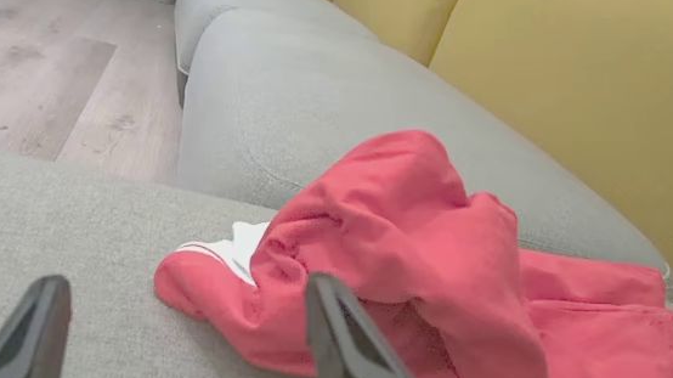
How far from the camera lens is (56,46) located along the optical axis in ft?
6.37

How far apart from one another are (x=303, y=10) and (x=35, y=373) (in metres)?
1.79

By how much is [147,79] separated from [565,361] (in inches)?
72.69

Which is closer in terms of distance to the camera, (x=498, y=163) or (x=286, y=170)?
(x=286, y=170)

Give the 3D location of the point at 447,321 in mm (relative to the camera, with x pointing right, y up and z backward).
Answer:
(37, -46, -217)

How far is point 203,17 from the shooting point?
171.3cm

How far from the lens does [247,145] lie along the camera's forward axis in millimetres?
685

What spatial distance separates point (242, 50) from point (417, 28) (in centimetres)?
83.8

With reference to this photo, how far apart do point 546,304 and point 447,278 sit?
0.16 m

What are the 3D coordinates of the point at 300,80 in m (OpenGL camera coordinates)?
(-0.055, 0.158, -0.903)

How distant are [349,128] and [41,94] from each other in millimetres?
1109

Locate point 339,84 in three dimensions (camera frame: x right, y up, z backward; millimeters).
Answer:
(0, 154, -926)

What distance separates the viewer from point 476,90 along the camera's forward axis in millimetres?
1459

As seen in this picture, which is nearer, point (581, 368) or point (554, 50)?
point (581, 368)

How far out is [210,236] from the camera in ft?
1.16

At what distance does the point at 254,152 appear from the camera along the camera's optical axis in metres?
0.67

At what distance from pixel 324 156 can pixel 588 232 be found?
1.025 ft

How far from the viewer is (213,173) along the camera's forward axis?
2.297ft

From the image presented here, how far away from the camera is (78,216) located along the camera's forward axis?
323mm

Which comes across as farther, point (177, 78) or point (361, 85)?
point (177, 78)

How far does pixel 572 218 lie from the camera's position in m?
0.76

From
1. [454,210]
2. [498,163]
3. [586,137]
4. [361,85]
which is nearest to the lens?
[454,210]

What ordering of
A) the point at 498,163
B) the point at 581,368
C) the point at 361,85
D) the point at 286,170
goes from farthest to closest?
the point at 361,85 → the point at 498,163 → the point at 286,170 → the point at 581,368
